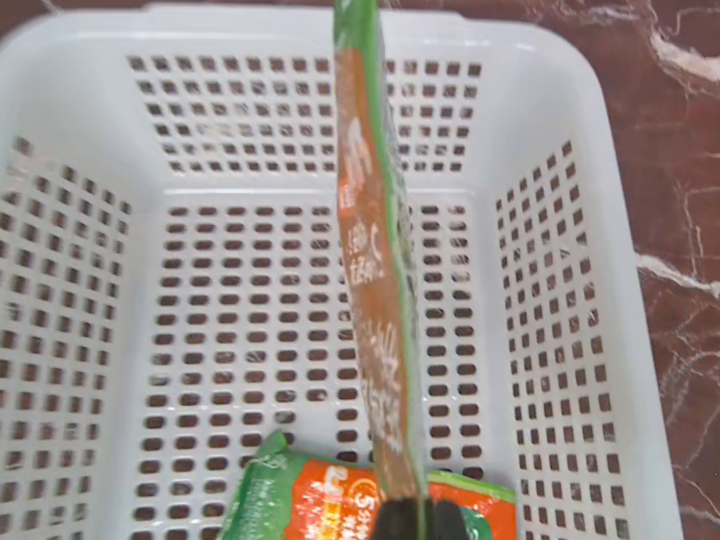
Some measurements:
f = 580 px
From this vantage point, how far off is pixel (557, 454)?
Approximately 26.2 centimeters
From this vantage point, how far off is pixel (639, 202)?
Approximately 34.9 centimeters
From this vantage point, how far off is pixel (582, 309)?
Approximately 24.7 centimeters
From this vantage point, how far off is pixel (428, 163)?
Approximately 32.7 centimeters
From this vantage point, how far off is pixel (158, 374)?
Approximately 31.8 centimeters
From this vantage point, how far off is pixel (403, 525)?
Approximately 8.9 centimeters
